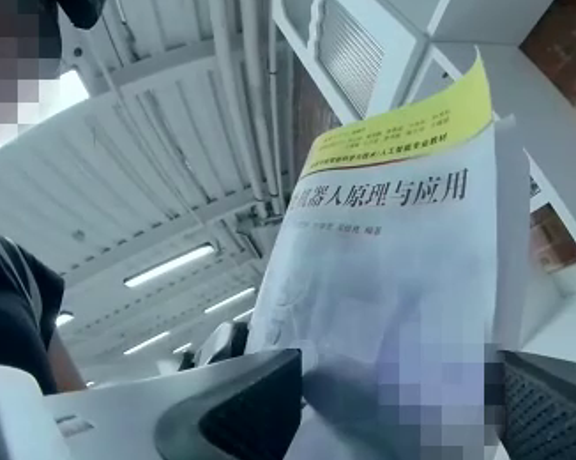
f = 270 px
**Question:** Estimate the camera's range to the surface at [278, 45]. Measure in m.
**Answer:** 1.53 m.

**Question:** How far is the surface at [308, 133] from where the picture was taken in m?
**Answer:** 1.92 m.

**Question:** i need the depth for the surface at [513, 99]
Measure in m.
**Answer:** 0.24 m.

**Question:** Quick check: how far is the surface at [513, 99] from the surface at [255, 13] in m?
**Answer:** 1.49 m.

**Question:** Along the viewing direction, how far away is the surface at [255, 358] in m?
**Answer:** 0.08 m.

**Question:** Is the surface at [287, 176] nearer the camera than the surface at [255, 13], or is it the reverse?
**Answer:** The surface at [255, 13].

